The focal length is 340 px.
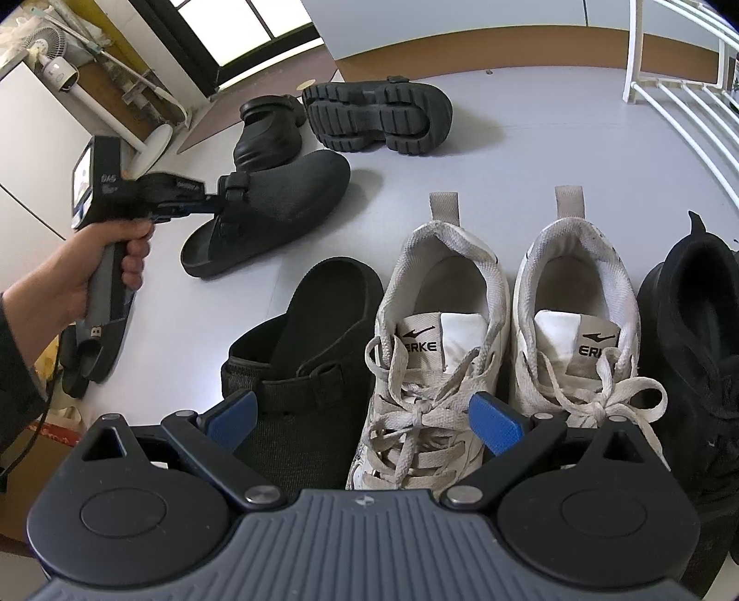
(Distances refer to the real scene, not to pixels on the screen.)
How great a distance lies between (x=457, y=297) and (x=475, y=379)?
0.13 metres

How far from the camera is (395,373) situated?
19.9cm

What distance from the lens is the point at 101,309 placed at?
253mm

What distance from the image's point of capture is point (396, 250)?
0.38 meters

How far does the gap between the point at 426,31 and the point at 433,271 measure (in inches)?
19.84

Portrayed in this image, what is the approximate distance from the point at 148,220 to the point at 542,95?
58.9 centimetres

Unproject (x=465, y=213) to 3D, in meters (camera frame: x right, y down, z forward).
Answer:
(0.114, -0.113, 0.370)

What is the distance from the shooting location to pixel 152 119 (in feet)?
3.56

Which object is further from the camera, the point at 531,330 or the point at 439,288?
the point at 439,288

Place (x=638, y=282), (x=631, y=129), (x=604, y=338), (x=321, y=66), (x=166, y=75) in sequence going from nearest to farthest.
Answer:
1. (x=604, y=338)
2. (x=638, y=282)
3. (x=631, y=129)
4. (x=321, y=66)
5. (x=166, y=75)

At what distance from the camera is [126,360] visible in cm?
50.5

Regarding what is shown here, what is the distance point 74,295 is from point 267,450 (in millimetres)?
232

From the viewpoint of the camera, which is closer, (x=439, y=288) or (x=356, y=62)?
(x=439, y=288)

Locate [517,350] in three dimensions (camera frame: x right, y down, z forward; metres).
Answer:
(0.087, 0.021, 0.182)

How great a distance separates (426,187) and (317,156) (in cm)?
14.9

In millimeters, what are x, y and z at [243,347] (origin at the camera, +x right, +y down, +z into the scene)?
(-112, 32, 303)

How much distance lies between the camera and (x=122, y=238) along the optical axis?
262 millimetres

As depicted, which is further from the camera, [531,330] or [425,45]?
[425,45]

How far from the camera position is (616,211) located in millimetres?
296

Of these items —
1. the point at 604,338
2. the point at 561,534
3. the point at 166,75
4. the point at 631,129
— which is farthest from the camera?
the point at 166,75

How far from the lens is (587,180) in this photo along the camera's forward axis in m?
0.33

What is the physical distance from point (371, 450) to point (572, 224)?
19.9cm

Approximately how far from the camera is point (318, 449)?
9.82 inches
